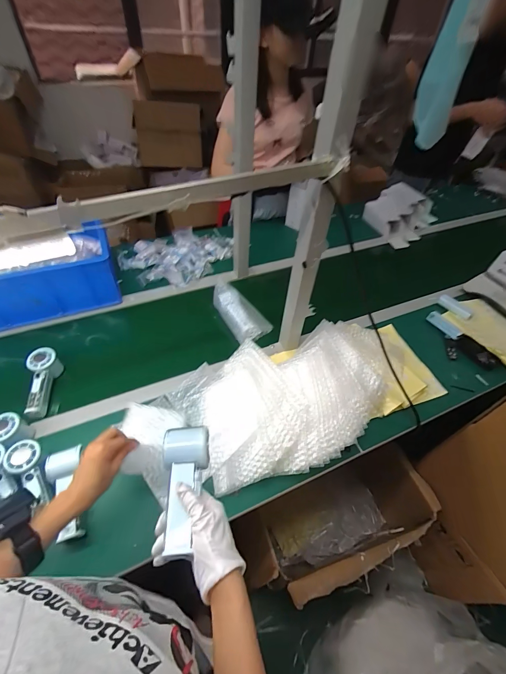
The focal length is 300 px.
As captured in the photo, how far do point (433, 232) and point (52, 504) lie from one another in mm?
1538

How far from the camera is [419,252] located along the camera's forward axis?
142.8 cm

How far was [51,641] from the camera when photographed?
197 mm

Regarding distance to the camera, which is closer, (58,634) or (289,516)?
(58,634)

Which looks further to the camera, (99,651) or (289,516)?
(289,516)

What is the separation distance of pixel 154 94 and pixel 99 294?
1.804 m

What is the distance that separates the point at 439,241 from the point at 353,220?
410 mm

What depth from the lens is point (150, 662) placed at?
20.7 cm

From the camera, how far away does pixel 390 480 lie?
110.6cm

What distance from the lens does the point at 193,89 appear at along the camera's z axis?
6.821 ft

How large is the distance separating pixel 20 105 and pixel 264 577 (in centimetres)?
256.7

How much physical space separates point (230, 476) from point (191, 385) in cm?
21.8

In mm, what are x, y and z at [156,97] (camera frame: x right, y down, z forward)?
(-611, -1524, 1920)

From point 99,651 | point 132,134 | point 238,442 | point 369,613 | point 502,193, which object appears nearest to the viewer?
point 99,651

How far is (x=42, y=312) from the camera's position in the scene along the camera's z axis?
0.791 m

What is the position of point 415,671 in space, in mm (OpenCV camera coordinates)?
(425, 876, 790)

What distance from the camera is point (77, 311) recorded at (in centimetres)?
83.6

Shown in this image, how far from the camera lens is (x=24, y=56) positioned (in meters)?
1.880

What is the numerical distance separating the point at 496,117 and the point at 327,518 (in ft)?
5.759

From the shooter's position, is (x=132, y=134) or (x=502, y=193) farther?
(x=132, y=134)

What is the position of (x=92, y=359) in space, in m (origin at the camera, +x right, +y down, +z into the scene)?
(-0.424, 0.060, 0.797)

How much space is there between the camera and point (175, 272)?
3.204 ft

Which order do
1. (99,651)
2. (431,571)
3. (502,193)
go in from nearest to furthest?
(99,651)
(431,571)
(502,193)
